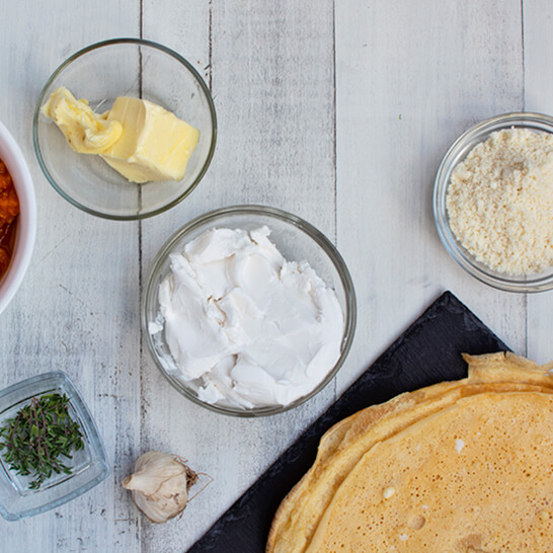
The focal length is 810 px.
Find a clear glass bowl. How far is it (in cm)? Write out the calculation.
Position in the image: (291, 248)
Edges: (147, 345), (331, 244)
Apparent size = sqrt((331 - 147)^2 + (345 - 244)^2) = 210 px
True size ≈ 14.2 cm
Depth = focal length * true size / apparent size = 810 * 14.2 / 210 = 54.8 cm
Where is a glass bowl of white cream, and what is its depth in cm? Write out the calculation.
Position in the image: (248, 311)
Edges: (143, 299), (353, 323)
Apparent size = sqrt((353 - 143)^2 + (323 - 299)^2) = 211 px
True size ≈ 13.6 cm
Depth = focal length * true size / apparent size = 810 * 13.6 / 211 = 52.2 cm
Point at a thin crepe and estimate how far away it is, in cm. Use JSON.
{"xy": [392, 423], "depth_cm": 54.1}
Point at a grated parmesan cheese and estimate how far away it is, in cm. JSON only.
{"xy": [519, 201], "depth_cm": 53.0}
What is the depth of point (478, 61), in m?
0.570
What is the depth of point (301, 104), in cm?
55.8
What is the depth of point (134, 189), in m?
0.542
